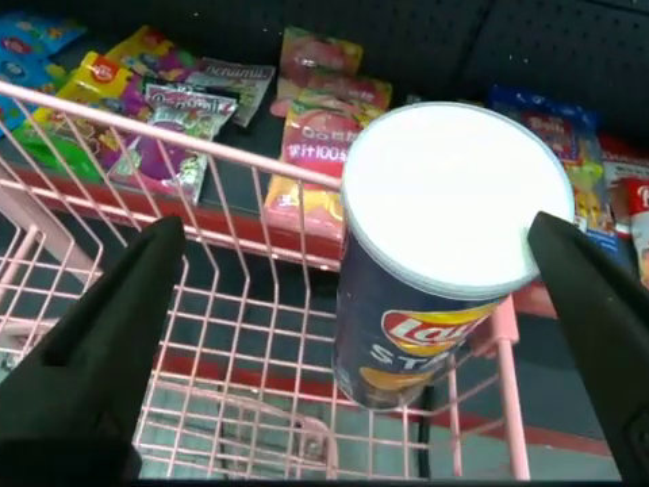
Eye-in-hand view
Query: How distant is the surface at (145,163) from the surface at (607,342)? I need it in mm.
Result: 467mm
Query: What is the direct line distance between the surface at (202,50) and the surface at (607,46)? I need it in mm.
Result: 540mm
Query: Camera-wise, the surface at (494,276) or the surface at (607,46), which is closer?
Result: the surface at (494,276)
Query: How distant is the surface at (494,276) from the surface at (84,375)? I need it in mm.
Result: 105mm
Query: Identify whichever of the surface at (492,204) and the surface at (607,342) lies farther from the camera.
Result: the surface at (492,204)
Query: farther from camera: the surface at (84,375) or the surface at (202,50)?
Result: the surface at (202,50)
